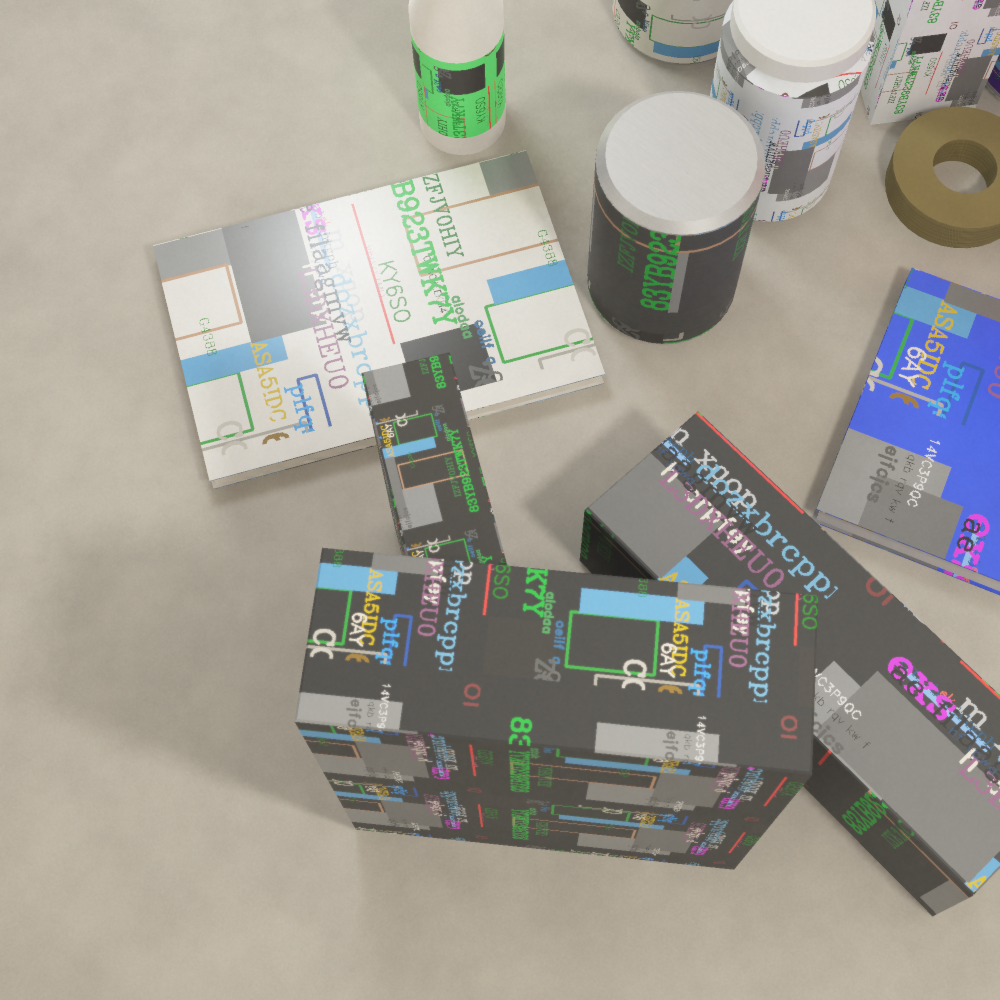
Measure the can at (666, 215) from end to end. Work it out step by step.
Real span ≈ 12.4 cm
Endpoints: (636, 339), (697, 93)
Span in the image = √((697 − 636)² + (339 − 93)²) = 253 px
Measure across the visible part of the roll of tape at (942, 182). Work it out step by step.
Real span ≈ 7.2 cm
Endpoints: (942, 108), (942, 245)
Span in the image = 245 − 108 = 137 px
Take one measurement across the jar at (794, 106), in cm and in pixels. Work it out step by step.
Real span ≈ 6.5 cm
Endpoints: (711, 91), (850, 116)
Span in the image = √((850 − 711)² + (116 − 91)²) = 141 px
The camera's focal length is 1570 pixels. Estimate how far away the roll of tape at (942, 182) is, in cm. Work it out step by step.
Distance = focal length × real span ÷ span in the image = 1570 × 7.2 ÷ 137 = 82.5 cm
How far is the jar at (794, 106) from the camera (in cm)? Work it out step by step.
Distance = focal length × real span ÷ span in the image = 1570 × 6.5 ÷ 141 = 72.4 cm
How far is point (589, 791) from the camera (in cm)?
55.5
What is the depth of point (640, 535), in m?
0.664
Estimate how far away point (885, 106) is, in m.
0.803
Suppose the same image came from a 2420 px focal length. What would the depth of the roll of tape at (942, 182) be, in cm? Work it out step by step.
Distance = focal length × real span ÷ span in the image = 2420 × 7.2 ÷ 137 = 127.2 cm
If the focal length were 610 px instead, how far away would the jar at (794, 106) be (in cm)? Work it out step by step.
Distance = focal length × real span ÷ span in the image = 610 × 6.5 ÷ 141 = 28.1 cm
